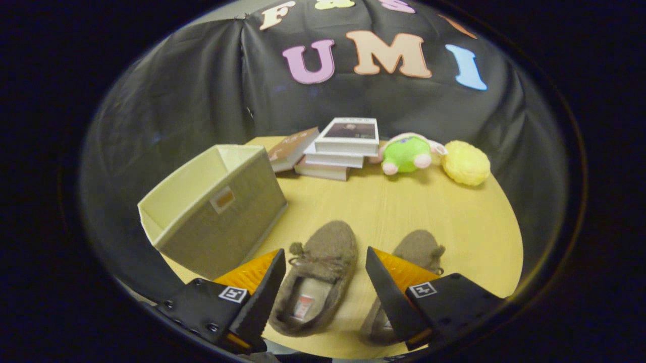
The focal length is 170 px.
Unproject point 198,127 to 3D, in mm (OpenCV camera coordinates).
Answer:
(-735, -398, 671)

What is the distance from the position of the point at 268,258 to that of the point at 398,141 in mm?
436

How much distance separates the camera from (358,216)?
34.1cm

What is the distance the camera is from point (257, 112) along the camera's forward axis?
3.055ft

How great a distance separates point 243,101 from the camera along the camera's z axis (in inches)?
33.59

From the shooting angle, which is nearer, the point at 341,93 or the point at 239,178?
the point at 239,178

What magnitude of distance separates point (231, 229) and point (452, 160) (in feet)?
1.86

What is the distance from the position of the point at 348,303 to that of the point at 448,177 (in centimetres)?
45.7

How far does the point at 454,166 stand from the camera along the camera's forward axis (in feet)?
1.20

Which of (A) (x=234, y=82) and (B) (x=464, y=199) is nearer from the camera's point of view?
(B) (x=464, y=199)

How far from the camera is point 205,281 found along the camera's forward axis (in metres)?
0.06

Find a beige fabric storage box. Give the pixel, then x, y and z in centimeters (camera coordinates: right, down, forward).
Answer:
(216,209), at (-16.8, 3.9, 21.0)

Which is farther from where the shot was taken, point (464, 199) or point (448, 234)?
point (464, 199)

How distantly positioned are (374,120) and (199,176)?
0.63 m

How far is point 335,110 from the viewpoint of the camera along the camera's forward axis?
77.8 centimetres

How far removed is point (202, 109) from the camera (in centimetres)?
64.8

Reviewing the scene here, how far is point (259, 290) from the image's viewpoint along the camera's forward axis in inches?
2.94

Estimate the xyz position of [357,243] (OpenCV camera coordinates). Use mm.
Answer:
(56, 118, 286)
